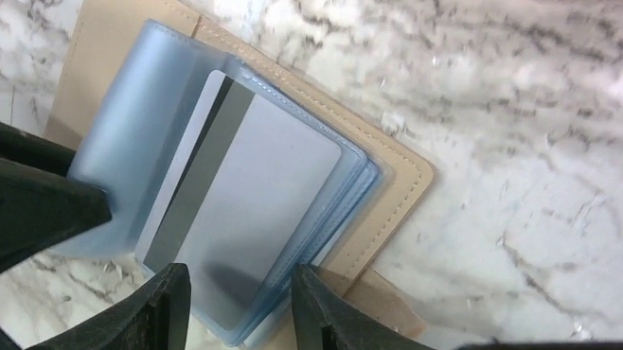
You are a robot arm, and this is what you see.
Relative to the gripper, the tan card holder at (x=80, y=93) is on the left.
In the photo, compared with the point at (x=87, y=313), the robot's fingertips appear higher.
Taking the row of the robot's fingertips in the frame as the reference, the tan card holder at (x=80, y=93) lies above it.
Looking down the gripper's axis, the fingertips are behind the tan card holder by 8.7 centimetres.
